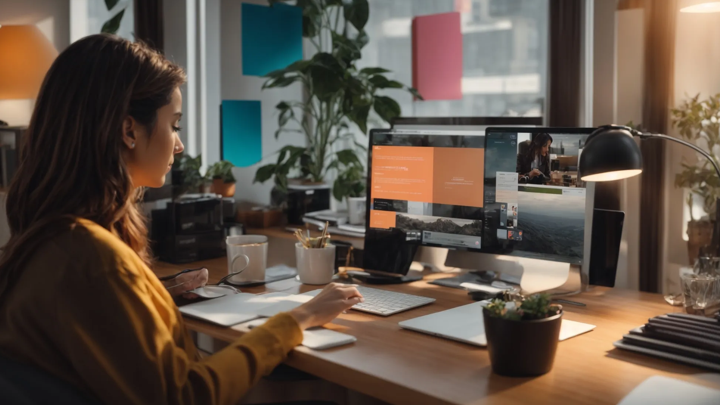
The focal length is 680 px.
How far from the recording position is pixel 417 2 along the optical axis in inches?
107

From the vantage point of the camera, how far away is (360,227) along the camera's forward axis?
2293mm

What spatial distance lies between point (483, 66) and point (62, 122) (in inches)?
68.4

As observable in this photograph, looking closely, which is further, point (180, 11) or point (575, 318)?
point (180, 11)

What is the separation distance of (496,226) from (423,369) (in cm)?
67

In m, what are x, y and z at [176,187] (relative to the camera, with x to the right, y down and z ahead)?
(-0.62, -0.05, 2.29)

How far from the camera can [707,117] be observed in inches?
67.8

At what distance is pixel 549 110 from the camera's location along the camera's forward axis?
2.05 metres

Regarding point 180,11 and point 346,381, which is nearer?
point 346,381

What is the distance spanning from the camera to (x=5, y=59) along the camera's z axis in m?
2.55

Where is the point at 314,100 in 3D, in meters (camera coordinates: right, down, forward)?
(-0.21, -0.46, 3.11)

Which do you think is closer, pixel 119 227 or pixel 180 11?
pixel 119 227

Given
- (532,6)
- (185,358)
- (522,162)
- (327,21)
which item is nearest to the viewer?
(185,358)

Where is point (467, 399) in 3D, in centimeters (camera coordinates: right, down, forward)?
(16, 29, 101)

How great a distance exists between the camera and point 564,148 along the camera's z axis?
1.59m

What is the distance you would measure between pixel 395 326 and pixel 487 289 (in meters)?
0.37

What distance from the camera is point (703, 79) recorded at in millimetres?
1788

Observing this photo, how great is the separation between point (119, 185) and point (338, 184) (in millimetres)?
1449

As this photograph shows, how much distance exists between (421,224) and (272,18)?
4.63ft

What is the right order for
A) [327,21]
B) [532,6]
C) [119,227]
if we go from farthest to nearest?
[327,21]
[532,6]
[119,227]

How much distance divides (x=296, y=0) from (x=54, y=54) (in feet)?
3.20

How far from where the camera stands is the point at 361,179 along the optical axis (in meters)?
2.63

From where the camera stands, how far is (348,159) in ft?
8.74
